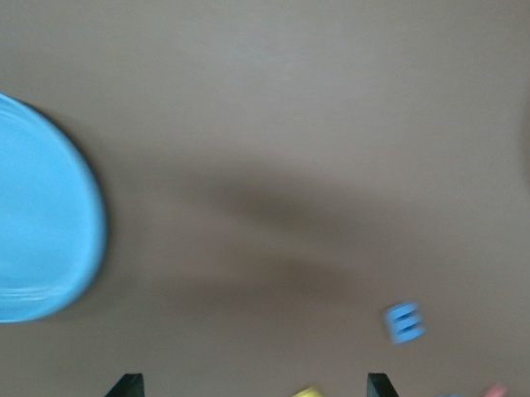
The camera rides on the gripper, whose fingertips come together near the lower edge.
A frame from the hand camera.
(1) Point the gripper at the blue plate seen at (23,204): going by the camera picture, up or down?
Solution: Up
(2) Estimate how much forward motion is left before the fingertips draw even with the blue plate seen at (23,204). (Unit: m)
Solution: 0.165 m
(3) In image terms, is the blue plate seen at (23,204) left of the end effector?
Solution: Yep
